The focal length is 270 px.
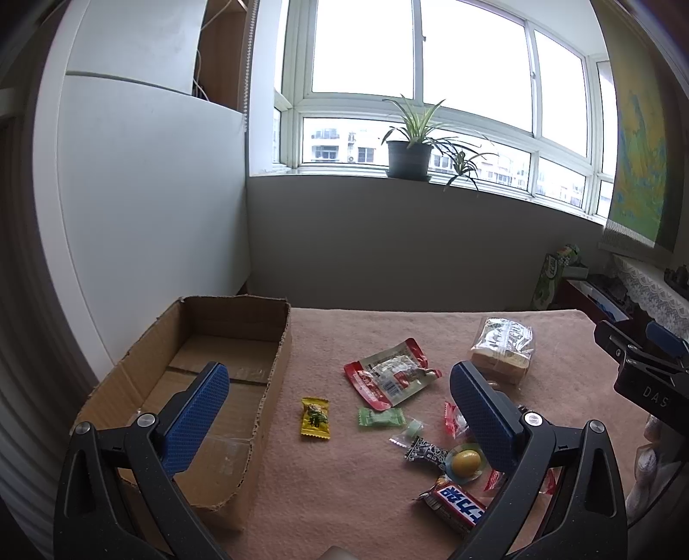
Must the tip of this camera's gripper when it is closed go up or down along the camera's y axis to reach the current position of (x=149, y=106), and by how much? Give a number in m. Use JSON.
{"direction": "up", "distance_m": 0.306}

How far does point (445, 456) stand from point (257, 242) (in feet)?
2.540

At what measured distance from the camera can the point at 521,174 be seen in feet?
4.484

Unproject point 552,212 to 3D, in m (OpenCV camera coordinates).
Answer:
(0.805, -0.280, 0.736)

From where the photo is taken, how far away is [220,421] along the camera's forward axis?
222 mm

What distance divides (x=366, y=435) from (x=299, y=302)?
2.311ft

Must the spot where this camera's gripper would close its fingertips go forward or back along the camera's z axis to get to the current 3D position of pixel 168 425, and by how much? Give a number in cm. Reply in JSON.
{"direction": "back", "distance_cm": 6.8}

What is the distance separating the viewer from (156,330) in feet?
0.867

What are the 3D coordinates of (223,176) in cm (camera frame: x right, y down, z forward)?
(-28.9, -27.1, 57.2)

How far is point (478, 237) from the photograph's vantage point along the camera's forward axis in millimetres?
795

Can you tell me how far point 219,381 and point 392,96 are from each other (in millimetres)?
1622

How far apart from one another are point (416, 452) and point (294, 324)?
24.9 centimetres

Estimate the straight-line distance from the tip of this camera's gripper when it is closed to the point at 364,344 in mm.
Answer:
227

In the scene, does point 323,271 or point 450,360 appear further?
point 323,271

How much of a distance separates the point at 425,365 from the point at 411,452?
122mm

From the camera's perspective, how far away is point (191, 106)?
364 millimetres

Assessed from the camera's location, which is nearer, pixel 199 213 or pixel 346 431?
pixel 346 431

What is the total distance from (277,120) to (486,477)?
1.522 meters

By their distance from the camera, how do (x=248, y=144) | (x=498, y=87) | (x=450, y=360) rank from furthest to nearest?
(x=498, y=87), (x=248, y=144), (x=450, y=360)

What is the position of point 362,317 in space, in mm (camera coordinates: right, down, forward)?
(36, 49, 409)

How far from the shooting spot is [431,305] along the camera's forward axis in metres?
0.907

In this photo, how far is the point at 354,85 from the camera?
3.899 ft

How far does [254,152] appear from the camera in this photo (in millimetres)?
734

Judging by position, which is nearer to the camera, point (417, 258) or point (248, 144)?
point (248, 144)

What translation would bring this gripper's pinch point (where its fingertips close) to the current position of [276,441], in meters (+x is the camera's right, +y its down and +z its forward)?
(-0.059, 0.109, 0.080)

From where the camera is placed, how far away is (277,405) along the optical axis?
0.830 feet

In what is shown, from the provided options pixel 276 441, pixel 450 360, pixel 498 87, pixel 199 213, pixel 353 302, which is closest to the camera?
pixel 276 441
